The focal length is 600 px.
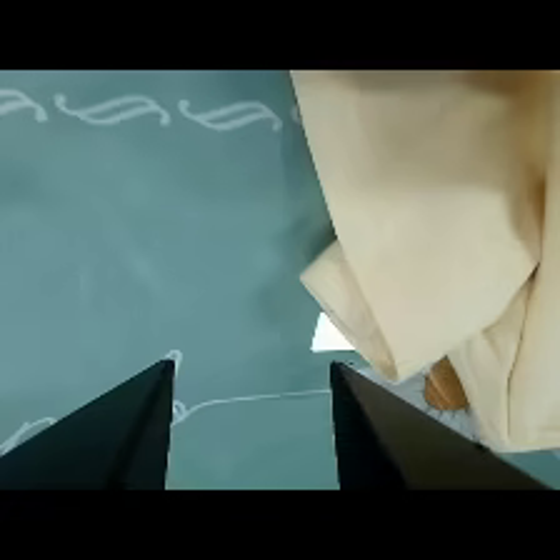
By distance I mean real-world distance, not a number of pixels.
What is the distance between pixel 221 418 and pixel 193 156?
11.2 cm

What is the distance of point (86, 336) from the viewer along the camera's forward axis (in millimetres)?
216

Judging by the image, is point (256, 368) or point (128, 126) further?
point (256, 368)

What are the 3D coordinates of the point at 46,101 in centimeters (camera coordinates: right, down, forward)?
(-6.3, -5.6, 17.7)

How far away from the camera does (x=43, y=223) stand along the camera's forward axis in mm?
193

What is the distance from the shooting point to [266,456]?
0.873ft

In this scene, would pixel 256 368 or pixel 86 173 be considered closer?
pixel 86 173

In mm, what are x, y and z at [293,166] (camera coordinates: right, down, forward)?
(11, -43, 208)

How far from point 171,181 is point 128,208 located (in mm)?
17

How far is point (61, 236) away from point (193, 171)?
0.048 metres

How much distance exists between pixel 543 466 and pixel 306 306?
18.5 centimetres

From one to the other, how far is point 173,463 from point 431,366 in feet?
0.386

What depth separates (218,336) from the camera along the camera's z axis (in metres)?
0.231

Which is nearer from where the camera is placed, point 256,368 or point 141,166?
point 141,166

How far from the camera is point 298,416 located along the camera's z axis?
0.852ft

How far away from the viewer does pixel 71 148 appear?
18.4 centimetres

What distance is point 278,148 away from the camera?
0.203 m

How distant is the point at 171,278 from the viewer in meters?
0.214

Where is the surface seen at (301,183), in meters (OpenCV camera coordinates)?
(0.014, -0.038, 0.213)

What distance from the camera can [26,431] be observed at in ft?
0.748

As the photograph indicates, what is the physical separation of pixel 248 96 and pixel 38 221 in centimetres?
7.8
